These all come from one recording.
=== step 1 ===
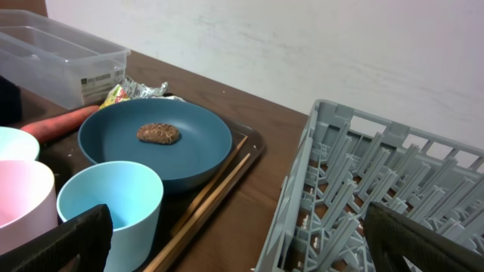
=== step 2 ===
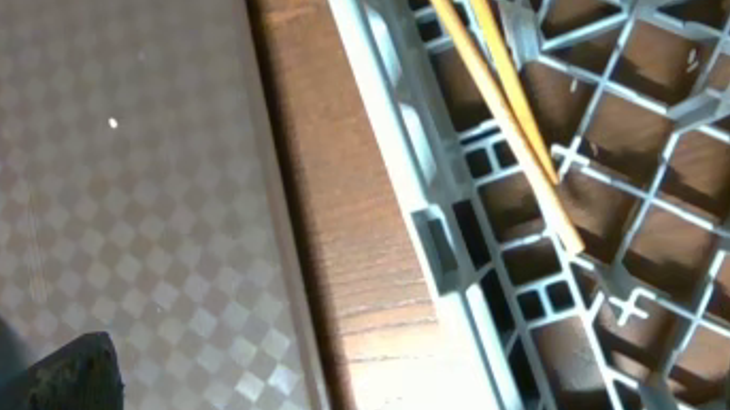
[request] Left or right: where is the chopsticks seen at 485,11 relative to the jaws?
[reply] Right
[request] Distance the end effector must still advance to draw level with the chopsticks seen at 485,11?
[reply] 0.234 m
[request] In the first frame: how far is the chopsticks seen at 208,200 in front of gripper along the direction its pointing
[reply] 0.177 m
